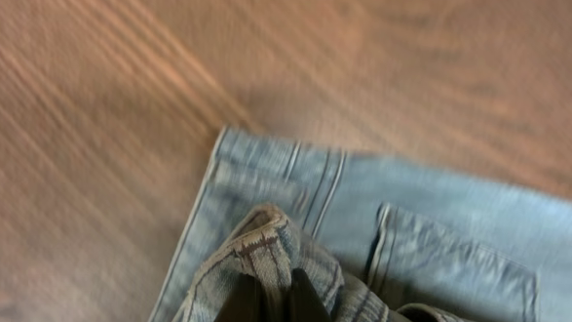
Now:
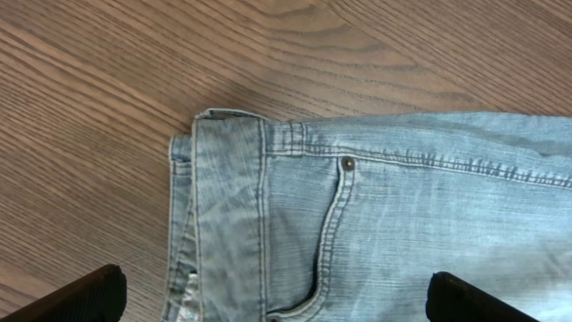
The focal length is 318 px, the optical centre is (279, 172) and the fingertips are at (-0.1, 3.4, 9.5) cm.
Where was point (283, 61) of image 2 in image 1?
[373, 70]
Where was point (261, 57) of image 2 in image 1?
[350, 55]
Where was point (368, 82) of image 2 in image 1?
[467, 128]
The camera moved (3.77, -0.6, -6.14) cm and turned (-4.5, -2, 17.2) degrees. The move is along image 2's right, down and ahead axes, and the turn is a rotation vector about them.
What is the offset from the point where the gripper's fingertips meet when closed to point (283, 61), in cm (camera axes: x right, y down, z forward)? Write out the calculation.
In image 1: (373, 70)
Lens distortion: small
Without the rotation = (373, 70) rotated by (4.5, 2, -17.2) degrees = (348, 15)
Disparity in x = 348 - 283 = 65 px
Pixels from centre = 348 - 279 = 69 px
Depth = (focal length * move right - pixels from centre * move ahead) / disparity = (318 * 3.77 - 69 * (-6.14)) / 65 = (1198.86 - (-423.66)) / 65 = 1622.52 / 65 = 25.0 cm
Right of the camera = (x - centre x) * depth / focal length = (283 - 279) * 25.0 / 318 = 0.3 cm
Down from the camera = (y - centre y) * depth / focal length = (61 - 172) * 25.0 / 318 = -8.7 cm
From the fingertips = (right, down, depth) - fingertips = (0.3, -8.7, 25.0) - (-0.1, 3.4, 9.5) = (0.4, -12.1, 15.5) cm
Is that point where the fingertips would close? no
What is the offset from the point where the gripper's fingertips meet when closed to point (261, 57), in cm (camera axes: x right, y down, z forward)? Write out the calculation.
In image 1: (350, 55)
Lens distortion: small
Without the rotation = (350, 55) rotated by (4.5, 2, -17.2) degrees = (321, 7)
Disparity in x = 321 - 261 = 60 px
Pixels from centre = 321 - 279 = 42 px
Depth = (focal length * move right - pixels from centre * move ahead) / disparity = (318 * 3.77 - 42 * (-6.14)) / 60 = (1198.86 - (-257.88)) / 60 = 1456.74 / 60 = 24.3 cm
Right of the camera = (x - centre x) * depth / focal length = (261 - 279) * 24.3 / 318 = -1.4 cm
Down from the camera = (y - centre y) * depth / focal length = (57 - 172) * 24.3 / 318 = -8.8 cm
From the fingertips = (right, down, depth) - fingertips = (-1.4, -8.8, 24.3) - (-0.1, 3.4, 9.5) = (-1.3, -12.2, 14.8) cm
Is that point where the fingertips would close? no
